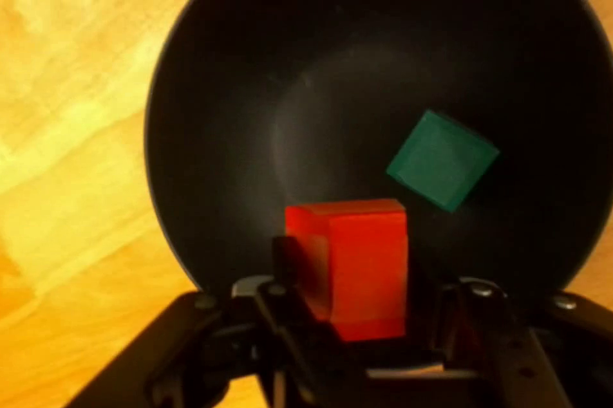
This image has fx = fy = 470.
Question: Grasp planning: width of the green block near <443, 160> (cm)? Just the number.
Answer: 3.4

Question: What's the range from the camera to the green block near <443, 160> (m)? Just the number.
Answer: 0.196

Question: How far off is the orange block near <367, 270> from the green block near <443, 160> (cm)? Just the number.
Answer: 8.3

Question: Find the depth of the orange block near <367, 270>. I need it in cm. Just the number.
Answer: 13.9

